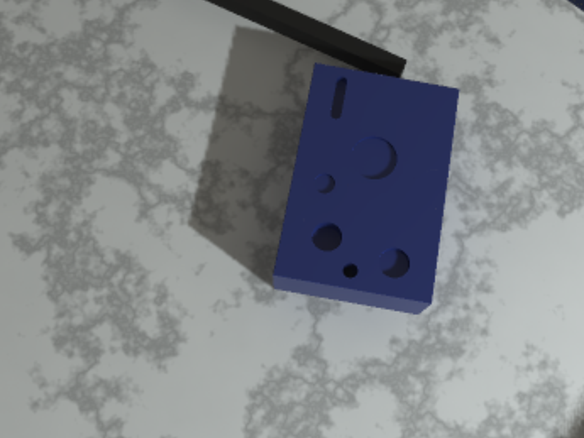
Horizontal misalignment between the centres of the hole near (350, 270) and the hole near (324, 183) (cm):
7.1 cm
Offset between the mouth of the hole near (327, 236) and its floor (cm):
1.2 cm
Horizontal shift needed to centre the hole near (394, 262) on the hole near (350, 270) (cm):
3.3 cm
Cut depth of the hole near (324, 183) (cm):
0.3 cm
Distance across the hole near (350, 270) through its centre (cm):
1.1 cm
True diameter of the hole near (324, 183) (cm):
1.6 cm
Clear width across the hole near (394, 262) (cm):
2.3 cm
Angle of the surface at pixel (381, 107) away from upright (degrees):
90 degrees
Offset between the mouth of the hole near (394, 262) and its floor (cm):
0.7 cm
